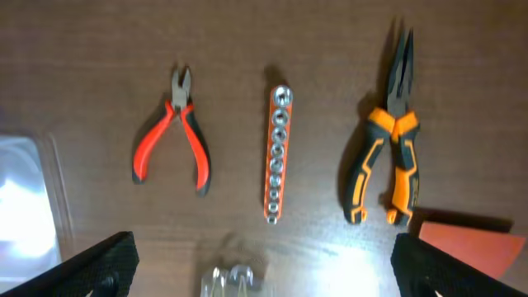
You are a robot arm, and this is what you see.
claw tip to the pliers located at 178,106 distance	16 cm.
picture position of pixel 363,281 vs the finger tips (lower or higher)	Lower.
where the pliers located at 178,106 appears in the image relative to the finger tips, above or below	Above.
